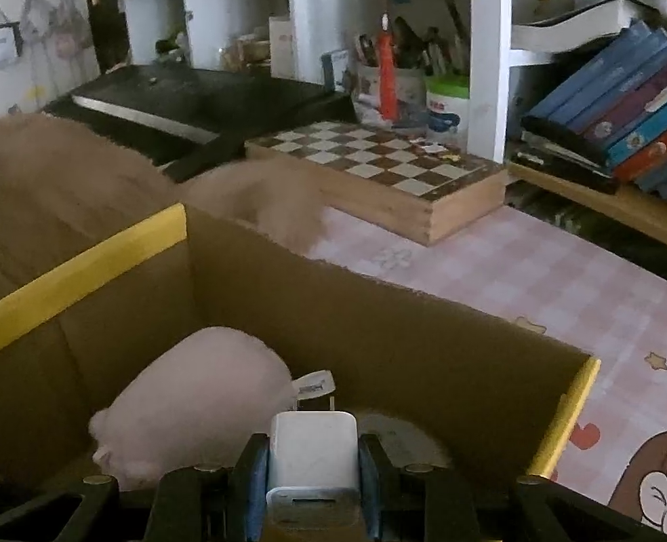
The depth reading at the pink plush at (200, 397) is 23.1 cm.
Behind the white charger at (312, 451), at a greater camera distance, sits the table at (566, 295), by 28.5 cm.
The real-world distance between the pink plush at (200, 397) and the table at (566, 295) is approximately 31.8 cm.
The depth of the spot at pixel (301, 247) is 47.4 cm.
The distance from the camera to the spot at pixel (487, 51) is 49.6 cm.
